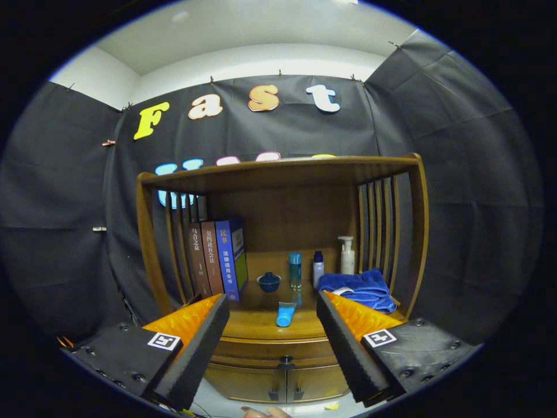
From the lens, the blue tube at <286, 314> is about 14.7 in away.
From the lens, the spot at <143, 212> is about 11.8 in away.
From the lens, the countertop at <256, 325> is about 13.7 in away.
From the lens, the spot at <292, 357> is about 10.3 in away.
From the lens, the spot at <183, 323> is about 3.1 in away.
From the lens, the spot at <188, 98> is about 37.0 in away.
